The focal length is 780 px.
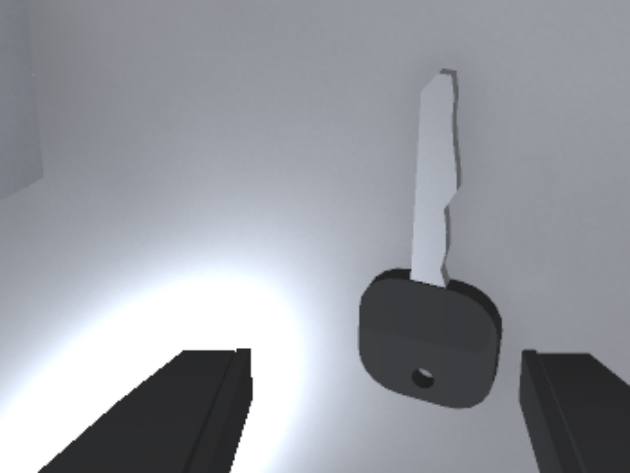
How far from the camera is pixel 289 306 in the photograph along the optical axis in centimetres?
13.9

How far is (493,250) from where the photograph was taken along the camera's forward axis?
0.116 meters

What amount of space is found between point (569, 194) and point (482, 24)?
0.087 ft

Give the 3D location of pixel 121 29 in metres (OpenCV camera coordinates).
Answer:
(-0.031, -0.033, 0.127)

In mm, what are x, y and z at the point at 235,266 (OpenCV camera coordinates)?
(-14, 5, 141)

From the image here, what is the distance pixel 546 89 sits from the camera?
0.101 metres

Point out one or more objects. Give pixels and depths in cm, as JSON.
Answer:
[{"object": "key", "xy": [425, 295], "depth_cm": 12.1}]

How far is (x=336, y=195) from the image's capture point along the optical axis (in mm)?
124

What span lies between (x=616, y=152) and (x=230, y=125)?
2.37 inches

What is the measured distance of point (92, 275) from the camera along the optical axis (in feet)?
0.521

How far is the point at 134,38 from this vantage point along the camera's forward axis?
0.127m

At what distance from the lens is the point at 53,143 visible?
0.146 meters

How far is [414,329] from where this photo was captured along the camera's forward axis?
0.411ft
